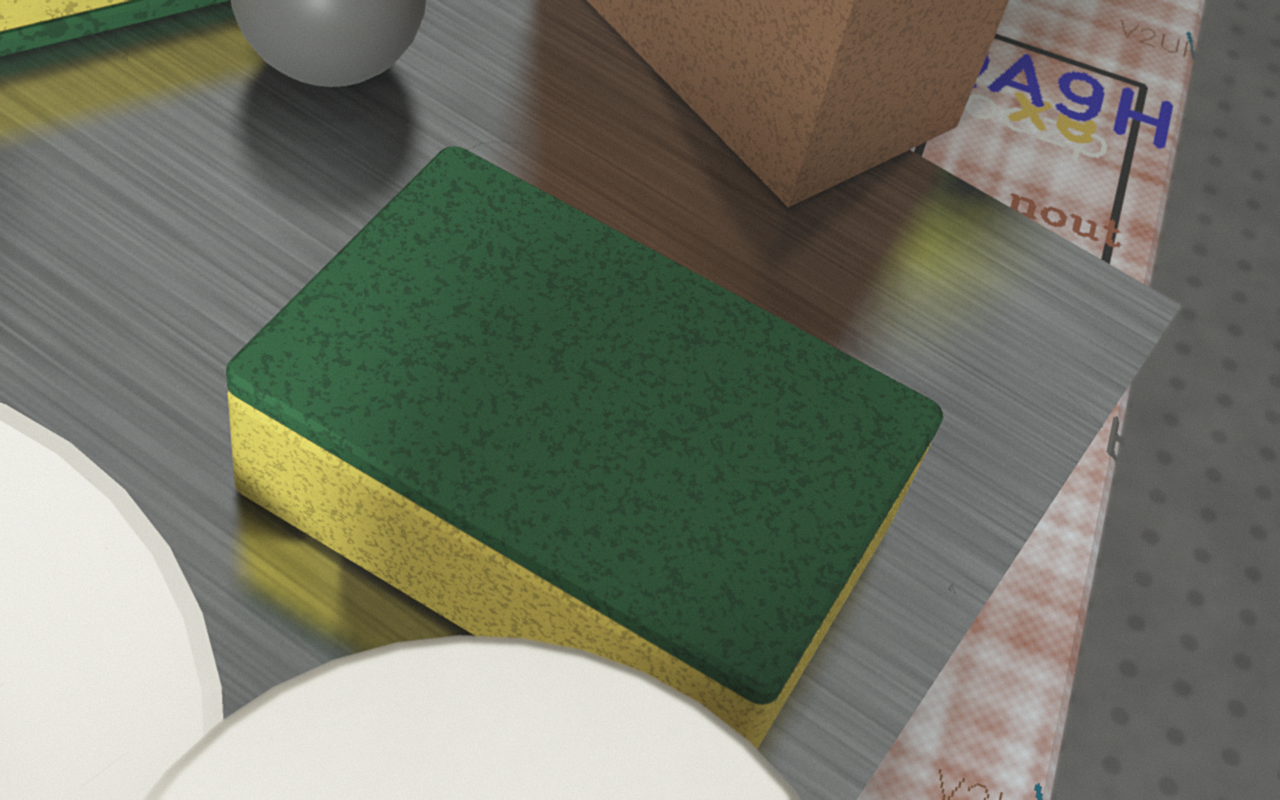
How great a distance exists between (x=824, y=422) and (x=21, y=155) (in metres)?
0.18

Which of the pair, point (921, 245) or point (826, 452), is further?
point (921, 245)

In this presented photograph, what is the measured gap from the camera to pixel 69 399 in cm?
32.4

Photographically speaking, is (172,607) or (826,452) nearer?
(172,607)

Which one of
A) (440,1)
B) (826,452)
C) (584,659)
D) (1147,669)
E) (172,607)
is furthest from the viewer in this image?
(1147,669)

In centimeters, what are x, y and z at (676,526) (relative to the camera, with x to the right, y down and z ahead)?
(0.6, 2.1, 28.2)

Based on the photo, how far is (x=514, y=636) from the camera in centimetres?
29.7

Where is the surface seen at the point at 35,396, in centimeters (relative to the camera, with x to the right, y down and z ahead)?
(-11.5, -0.1, 32.3)

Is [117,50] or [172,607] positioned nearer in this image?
[172,607]

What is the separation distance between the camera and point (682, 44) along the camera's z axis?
1.275ft

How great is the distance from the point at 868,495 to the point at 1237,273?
137.1 cm

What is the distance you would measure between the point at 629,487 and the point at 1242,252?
1.42 meters

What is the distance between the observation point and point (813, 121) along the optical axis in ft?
1.19

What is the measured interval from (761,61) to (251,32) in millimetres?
110

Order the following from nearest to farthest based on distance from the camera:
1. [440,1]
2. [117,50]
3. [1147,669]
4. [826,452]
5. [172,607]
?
[172,607] < [826,452] < [117,50] < [440,1] < [1147,669]

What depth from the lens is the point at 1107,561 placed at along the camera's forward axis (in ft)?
4.40

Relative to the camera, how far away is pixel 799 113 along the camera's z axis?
1.194ft

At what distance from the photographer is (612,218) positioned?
0.37m

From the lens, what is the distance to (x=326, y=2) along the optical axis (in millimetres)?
352

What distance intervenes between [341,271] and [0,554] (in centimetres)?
7.5

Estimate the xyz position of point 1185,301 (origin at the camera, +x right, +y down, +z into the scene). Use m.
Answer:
(0.492, -0.089, 1.526)

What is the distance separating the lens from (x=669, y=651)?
0.27 meters
